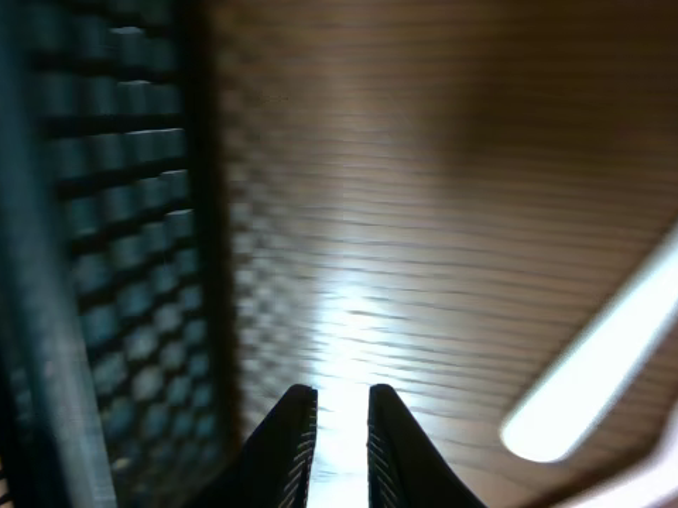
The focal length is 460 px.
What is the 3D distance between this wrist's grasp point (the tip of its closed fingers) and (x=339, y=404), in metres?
0.087

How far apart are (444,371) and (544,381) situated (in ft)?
0.113

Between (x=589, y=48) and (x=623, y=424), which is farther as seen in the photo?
(x=623, y=424)

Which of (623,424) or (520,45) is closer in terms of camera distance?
(520,45)

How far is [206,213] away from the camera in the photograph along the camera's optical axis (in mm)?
162

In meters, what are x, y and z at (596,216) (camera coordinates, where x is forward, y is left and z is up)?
(0.142, -0.080, 0.012)

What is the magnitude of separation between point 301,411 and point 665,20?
0.458 ft

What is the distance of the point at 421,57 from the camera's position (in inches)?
5.44

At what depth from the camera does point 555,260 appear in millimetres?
148

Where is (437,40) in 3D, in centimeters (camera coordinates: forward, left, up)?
(13.6, -2.9, 6.4)

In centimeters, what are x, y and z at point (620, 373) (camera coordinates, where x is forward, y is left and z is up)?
(15.4, -9.5, -4.0)

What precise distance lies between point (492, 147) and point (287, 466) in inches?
4.38

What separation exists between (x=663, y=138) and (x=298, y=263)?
12.0cm

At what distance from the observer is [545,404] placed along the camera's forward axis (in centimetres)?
16.2

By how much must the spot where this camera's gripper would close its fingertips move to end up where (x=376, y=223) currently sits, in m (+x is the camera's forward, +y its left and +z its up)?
(0.061, -0.013, 0.045)

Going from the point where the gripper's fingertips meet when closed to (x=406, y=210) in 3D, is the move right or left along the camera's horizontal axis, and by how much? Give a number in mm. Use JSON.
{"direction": "right", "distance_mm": 22}

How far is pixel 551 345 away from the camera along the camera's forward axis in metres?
0.156

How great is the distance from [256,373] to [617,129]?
0.493 feet

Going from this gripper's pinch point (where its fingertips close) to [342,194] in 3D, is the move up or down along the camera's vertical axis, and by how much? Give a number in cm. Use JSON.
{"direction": "up", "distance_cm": 5.5}

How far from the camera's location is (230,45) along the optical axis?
5.82 inches

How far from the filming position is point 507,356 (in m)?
0.160

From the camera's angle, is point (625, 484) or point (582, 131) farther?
point (625, 484)

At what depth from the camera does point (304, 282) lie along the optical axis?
0.167 metres

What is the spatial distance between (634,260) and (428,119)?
0.079 meters

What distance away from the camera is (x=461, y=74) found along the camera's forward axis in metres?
0.138
